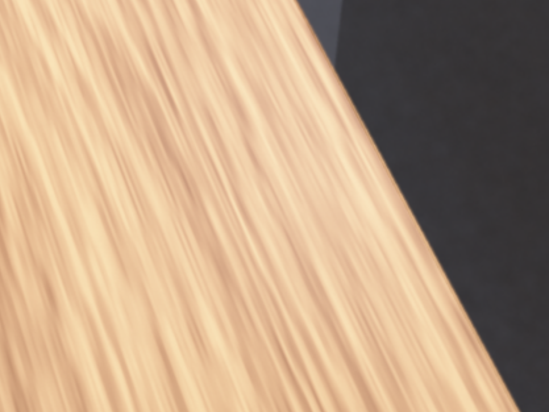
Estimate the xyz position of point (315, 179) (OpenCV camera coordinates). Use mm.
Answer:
(18, -11, 229)

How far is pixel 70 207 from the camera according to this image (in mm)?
231

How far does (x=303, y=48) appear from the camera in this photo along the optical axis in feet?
0.823

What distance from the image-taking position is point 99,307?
0.707ft

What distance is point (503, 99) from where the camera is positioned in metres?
0.536

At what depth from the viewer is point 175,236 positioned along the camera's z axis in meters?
0.224

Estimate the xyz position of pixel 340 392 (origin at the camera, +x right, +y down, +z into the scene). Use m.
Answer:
(0.026, 0.075, 0.200)

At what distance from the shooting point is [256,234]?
0.223 metres

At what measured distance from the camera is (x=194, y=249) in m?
0.222

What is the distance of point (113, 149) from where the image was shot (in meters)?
0.239

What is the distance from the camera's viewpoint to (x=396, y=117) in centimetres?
82.7
